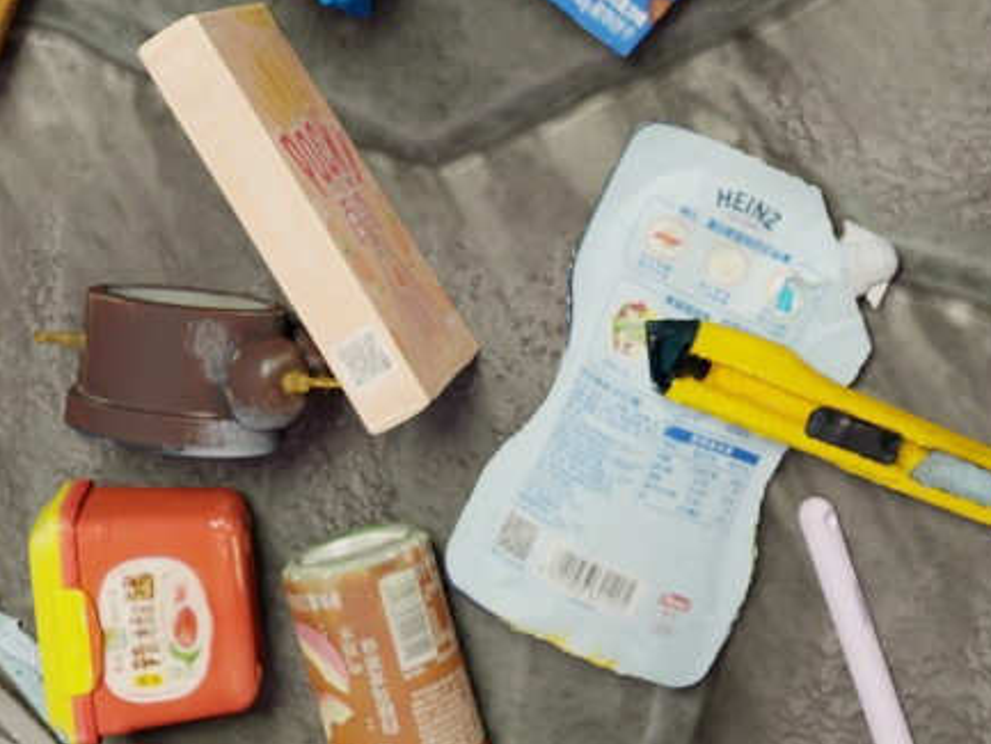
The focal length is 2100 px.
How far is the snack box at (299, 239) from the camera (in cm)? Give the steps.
Opposite edges: (188, 15), (429, 404)
Actual size ≈ 16.4 cm
Size in pixels = sqrt((429 - 188)^2 + (404 - 15)^2) = 458 px
Distance = focal length * actual size / size in pixels = 2100 * 16.4 / 458 = 75.2 cm
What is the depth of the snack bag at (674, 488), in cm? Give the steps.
Opposite edges: (781, 169), (559, 650)
Actual size ≈ 19.1 cm
Size in pixels = sqrt((781 - 559)^2 + (650 - 169)^2) = 530 px
Distance = focal length * actual size / size in pixels = 2100 * 19.1 / 530 = 75.7 cm
